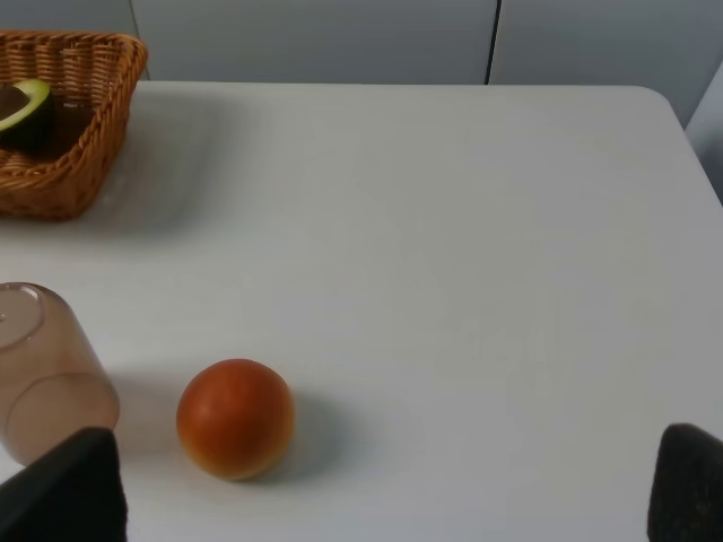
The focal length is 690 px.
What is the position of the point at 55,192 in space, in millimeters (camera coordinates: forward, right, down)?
(484, -215, -56)

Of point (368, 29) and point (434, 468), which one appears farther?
point (368, 29)

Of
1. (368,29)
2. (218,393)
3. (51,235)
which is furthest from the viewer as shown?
(368,29)

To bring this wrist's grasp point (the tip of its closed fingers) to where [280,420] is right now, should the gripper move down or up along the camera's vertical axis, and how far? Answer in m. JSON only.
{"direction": "down", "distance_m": 0.051}

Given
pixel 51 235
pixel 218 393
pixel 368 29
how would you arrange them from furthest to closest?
pixel 368 29
pixel 51 235
pixel 218 393

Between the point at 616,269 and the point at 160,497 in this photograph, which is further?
the point at 616,269

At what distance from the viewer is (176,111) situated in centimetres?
61.7

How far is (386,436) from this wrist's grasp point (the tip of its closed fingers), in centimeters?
30.1

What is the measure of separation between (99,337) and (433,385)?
0.219 m

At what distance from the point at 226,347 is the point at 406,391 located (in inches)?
4.75

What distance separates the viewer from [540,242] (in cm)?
52.7

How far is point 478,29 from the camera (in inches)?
27.54

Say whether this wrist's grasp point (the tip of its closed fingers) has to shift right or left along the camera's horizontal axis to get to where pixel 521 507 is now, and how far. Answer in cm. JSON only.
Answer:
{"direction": "right", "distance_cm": 8.5}

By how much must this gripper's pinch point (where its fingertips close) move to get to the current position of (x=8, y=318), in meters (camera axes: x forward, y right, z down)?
(0.224, -0.178, -0.007)

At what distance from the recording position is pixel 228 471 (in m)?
0.370

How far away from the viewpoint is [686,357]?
46.1cm

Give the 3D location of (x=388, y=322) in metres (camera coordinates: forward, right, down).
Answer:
(0.469, 0.016, 0.034)

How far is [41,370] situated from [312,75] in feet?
1.604

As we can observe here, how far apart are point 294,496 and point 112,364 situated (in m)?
0.147

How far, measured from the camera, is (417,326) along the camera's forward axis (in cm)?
46.8

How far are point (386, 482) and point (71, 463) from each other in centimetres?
30.8

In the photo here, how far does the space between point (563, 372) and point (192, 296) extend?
0.254 metres

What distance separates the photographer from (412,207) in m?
0.547

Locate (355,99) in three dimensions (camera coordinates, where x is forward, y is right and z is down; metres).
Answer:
(0.639, -0.008, -0.160)

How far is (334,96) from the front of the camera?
0.642 m

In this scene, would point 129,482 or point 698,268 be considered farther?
point 698,268

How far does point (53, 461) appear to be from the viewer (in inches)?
4.05
